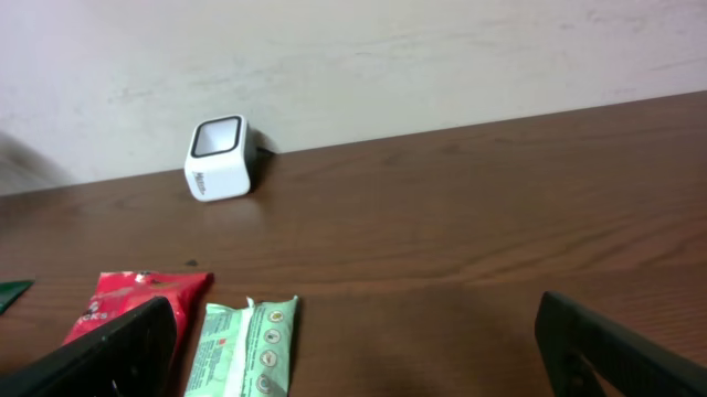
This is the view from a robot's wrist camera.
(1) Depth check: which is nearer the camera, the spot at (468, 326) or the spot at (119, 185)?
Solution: the spot at (468, 326)
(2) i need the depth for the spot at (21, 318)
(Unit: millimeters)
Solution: about 377 millimeters
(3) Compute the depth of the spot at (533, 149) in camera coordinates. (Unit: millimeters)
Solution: about 490 millimeters
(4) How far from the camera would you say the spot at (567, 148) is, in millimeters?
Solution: about 477 millimeters
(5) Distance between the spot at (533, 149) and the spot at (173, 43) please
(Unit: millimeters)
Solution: about 552 millimeters
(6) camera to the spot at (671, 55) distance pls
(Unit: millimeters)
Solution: about 533 millimeters
